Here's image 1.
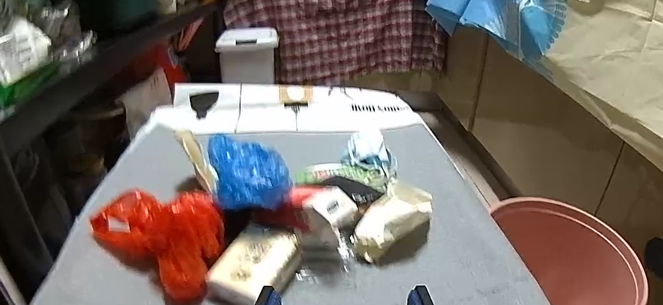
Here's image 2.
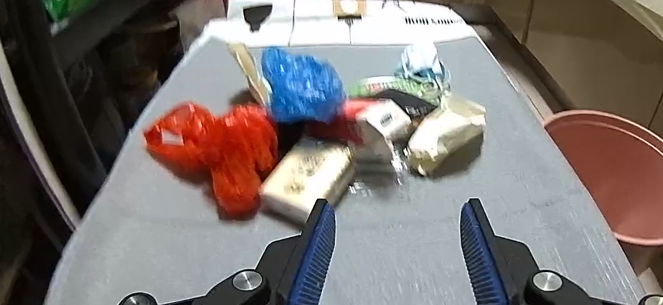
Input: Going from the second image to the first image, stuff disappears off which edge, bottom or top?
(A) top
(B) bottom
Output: B
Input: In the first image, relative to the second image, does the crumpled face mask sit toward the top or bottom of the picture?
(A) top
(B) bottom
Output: B
